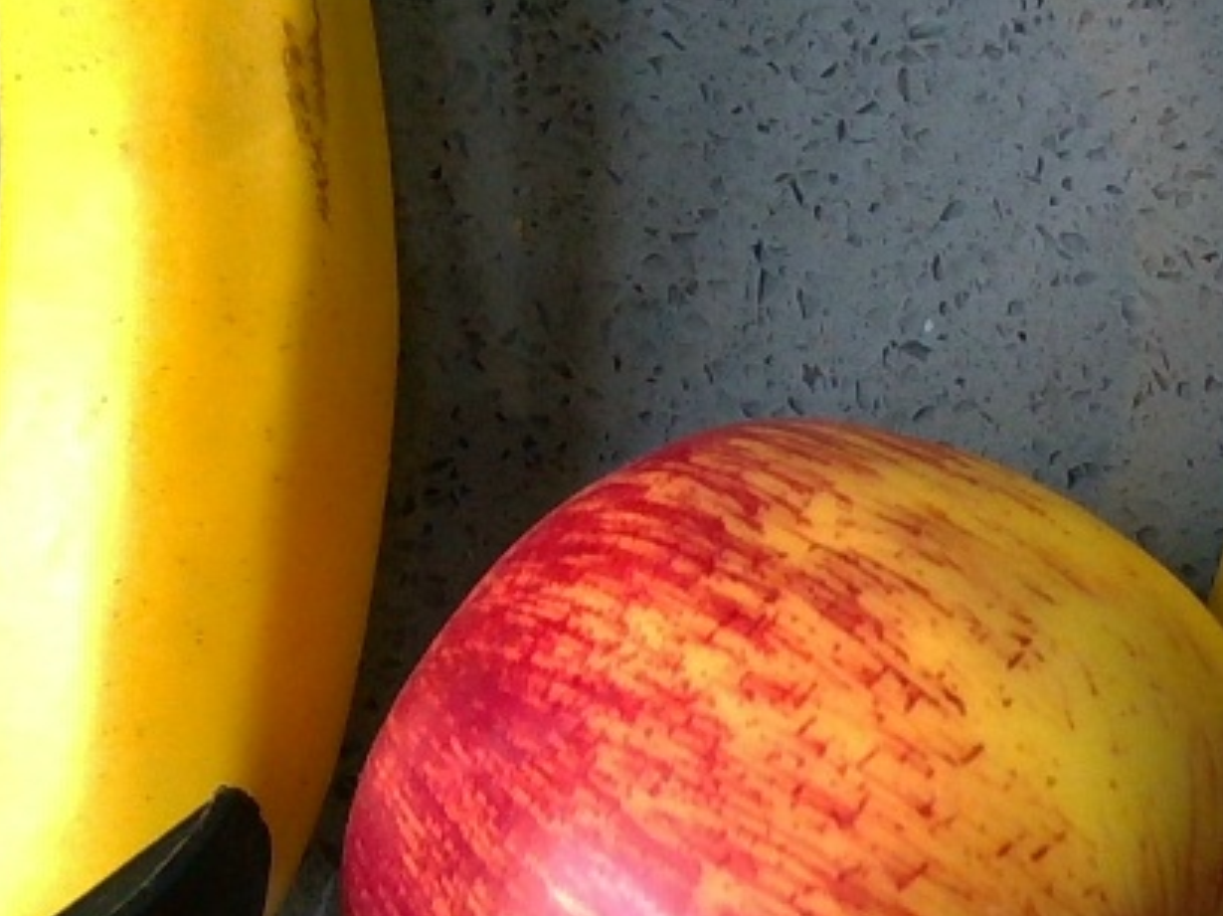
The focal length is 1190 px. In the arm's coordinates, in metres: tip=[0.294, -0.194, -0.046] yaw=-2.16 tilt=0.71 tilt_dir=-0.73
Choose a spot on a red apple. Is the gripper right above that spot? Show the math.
Red apple: at (812, 839)
Where the gripper would land: (735, 833)
Offset right in the picture: about -0.003 m
Offset up in the picture: about 0.001 m
Picture right, in the arm's axes = (cos(yaw), sin(yaw)) = (cos(-2.16), sin(-2.16)) = (-0.556, -0.831)
Picture up, in the arm's axes = (-sin(yaw), cos(yaw)) = (0.831, -0.556)
Move = offset right * picture right + offset up * picture up = -0.003 * (-0.556, -0.831) + 0.001 * (0.831, -0.556) = (0.002, 0.002) m
New position = tip + move = (0.294, -0.194) + (0.002, 0.002) = (0.296, -0.192) m
Length of the move = sqrt(0.002^2 + 0.002^2) = 0.003 m
Lined up (within 0.02 m)? 0.003 < 0.02, so yes
